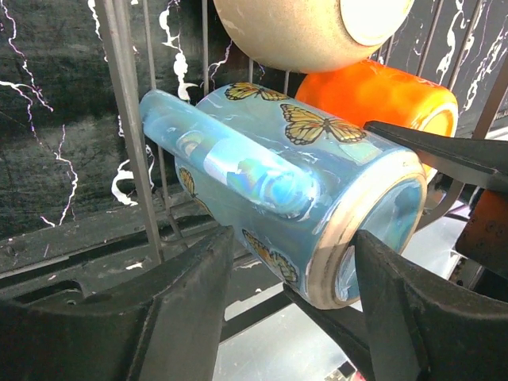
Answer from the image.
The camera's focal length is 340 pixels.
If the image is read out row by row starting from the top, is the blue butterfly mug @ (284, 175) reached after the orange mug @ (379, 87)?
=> yes
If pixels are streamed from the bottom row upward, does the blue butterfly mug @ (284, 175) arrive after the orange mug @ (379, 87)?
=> no
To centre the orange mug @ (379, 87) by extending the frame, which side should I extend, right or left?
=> right
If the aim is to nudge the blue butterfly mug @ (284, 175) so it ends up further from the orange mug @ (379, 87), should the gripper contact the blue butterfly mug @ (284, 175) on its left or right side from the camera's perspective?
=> right
